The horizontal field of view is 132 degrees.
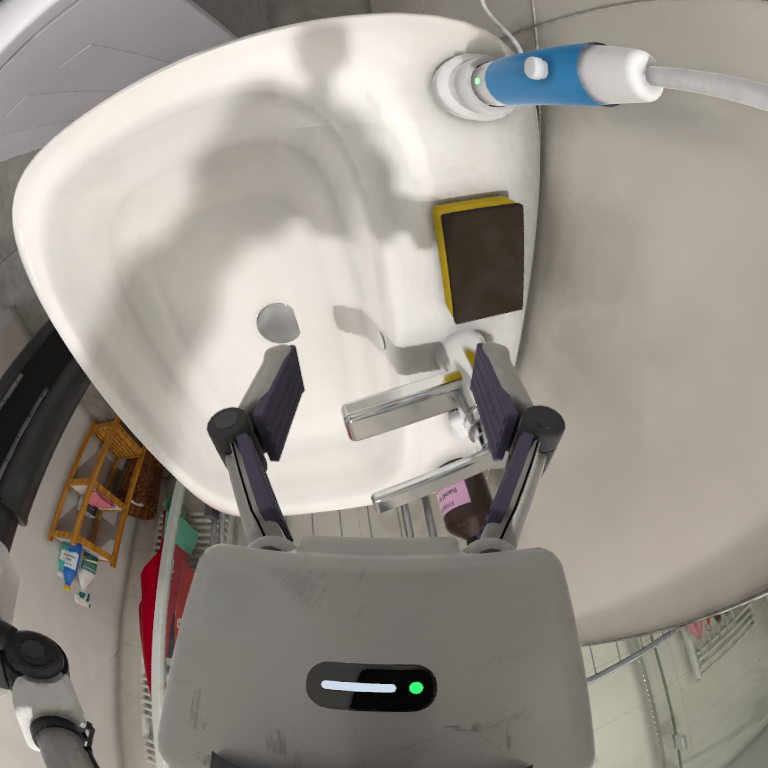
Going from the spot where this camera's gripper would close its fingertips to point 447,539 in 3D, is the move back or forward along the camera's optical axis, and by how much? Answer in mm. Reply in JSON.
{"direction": "back", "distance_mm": 77}

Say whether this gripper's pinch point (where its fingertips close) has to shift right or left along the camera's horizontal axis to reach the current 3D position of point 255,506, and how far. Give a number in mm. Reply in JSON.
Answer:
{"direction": "left", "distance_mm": 33}

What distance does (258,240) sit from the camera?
0.313 m

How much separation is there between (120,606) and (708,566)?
2.266 meters

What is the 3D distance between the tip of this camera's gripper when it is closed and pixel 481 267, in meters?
0.137

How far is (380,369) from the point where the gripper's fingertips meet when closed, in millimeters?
253

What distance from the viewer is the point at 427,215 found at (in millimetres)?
222

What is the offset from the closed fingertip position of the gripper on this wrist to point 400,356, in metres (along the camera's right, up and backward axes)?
(0.015, 0.023, -0.177)

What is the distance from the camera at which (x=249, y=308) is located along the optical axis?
37.2cm

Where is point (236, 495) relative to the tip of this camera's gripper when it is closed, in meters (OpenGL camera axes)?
(-0.043, -0.035, 0.051)

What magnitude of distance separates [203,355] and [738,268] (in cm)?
50.6

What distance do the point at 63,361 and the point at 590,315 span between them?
3.282ft

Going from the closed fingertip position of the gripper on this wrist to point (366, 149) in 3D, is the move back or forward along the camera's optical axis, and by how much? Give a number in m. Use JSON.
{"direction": "forward", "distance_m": 0.047}

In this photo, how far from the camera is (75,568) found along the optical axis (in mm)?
819

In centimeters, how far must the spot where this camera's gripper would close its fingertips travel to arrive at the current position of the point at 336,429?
38.8

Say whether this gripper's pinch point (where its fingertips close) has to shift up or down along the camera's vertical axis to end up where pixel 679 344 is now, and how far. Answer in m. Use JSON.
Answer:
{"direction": "up", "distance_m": 0.017}

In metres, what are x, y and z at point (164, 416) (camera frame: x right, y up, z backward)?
(-0.290, -0.043, -0.372)

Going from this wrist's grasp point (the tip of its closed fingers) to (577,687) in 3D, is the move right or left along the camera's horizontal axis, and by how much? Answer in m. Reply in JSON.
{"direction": "right", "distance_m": 0.029}

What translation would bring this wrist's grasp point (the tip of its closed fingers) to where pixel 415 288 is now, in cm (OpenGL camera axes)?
(2.5, 7.5, -12.8)

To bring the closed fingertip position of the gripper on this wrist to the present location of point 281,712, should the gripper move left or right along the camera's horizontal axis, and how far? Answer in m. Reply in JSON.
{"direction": "left", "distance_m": 0.016}
